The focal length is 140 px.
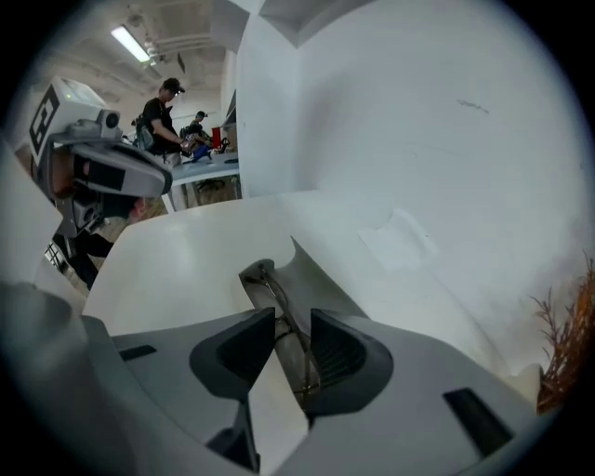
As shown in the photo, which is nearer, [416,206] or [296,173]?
[416,206]

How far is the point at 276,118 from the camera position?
44.0cm

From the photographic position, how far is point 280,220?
0.30 meters

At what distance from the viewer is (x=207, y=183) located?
2.12 meters

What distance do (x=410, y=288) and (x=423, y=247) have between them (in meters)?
0.08

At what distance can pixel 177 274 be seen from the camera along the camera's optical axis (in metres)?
0.18

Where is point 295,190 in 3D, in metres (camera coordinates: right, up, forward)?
(-0.009, 0.215, 0.599)

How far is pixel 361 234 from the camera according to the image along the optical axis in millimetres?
272

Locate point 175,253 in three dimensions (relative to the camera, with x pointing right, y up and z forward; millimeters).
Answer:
(-225, -27, 210)

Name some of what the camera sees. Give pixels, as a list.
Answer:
- case (321,280)
- thin metal glasses (279,302)

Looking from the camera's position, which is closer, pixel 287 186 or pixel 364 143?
pixel 364 143

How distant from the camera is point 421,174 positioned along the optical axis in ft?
0.58

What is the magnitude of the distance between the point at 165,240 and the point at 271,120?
0.53 m

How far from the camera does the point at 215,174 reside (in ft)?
2.75

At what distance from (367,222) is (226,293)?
31.2 centimetres

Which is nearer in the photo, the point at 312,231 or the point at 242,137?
the point at 312,231

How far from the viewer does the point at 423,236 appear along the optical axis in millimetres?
200

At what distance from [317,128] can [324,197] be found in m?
0.22
